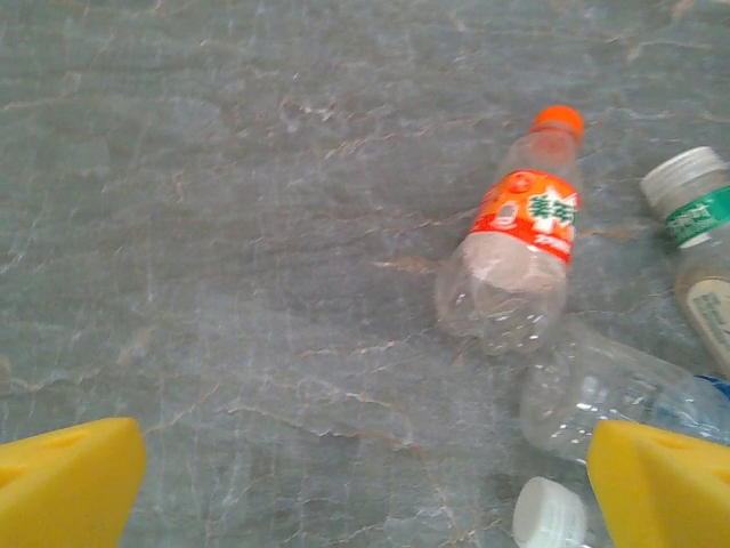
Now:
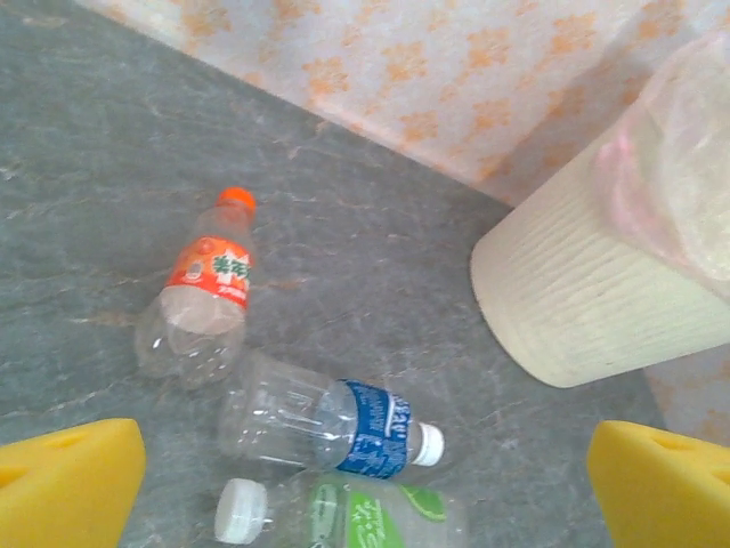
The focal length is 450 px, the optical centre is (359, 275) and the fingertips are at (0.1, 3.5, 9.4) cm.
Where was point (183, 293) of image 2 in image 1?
[491, 242]
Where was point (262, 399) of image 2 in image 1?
[591, 390]
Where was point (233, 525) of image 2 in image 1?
[539, 538]
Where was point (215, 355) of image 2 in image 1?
[526, 322]
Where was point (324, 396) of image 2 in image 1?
[665, 394]
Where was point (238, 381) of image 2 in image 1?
[550, 354]
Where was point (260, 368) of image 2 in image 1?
[584, 346]
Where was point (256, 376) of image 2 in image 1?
[579, 357]
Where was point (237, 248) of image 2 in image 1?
[561, 185]
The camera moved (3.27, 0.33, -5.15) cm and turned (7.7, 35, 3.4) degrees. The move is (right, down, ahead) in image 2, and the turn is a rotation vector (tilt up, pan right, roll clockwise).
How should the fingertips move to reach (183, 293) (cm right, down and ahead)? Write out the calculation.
Match in image 1: (491, 242)
Lens distortion: small, but there's too little parallax to triangulate reliably
Depth by eye ≈ 27.1 cm
Right of the camera = (x - centre x) * depth / focal length = (183 - 359) * 27.1 / 450 = -10.6 cm
Down from the camera = (y - centre y) * depth / focal length = (293 - 275) * 27.1 / 450 = 1.1 cm
From the fingertips = (right, down, depth) - fingertips = (-10.6, 1.1, 27.1) - (0.1, 3.5, 9.4) = (-10.7, -2.4, 17.7) cm
Between the fingers? no
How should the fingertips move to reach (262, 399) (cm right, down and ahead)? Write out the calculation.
Match in image 1: (591, 390)
Lens distortion: small
Corrected for the turn = (591, 390) rotated by (-7.7, -35, -3.4) degrees = (308, 437)
Parallax in x = 308 - 262 = 46 px
Pixels from centre = 308 - 359 = -51 px
Depth = (focal length * move right - pixels from centre * move ahead) / parallax = (450 * 3.27 - (-51) * (-5.15)) / 46 = (1471.5 - 262.65) / 46 = 1208.85 / 46 = 26.3 cm
Right of the camera = (x - centre x) * depth / focal length = (262 - 359) * 26.3 / 450 = -5.7 cm
Down from the camera = (y - centre y) * depth / focal length = (399 - 275) * 26.3 / 450 = 7.2 cm
From the fingertips = (right, down, depth) - fingertips = (-5.7, 7.2, 26.3) - (0.1, 3.5, 9.4) = (-5.8, 3.7, 16.9) cm
Between the fingers? no
